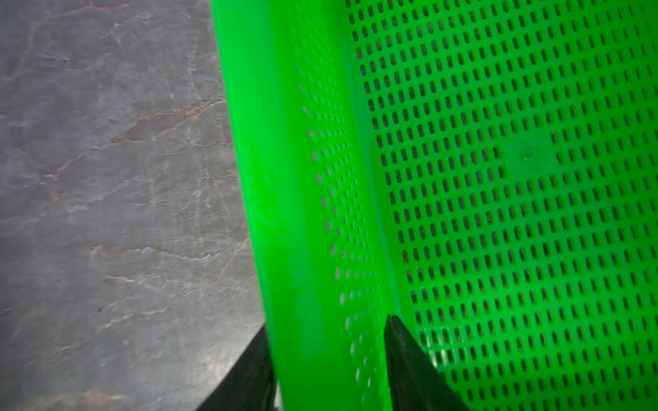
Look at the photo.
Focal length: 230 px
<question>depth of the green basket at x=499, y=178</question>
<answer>The green basket at x=499, y=178 sits about 139 mm away.</answer>
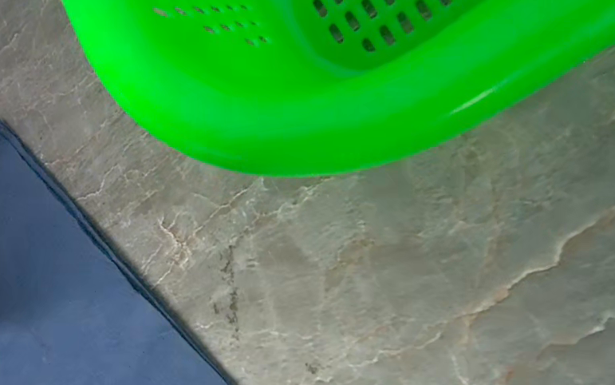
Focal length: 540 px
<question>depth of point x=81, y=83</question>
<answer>Point x=81, y=83 sits about 246 mm away.</answer>
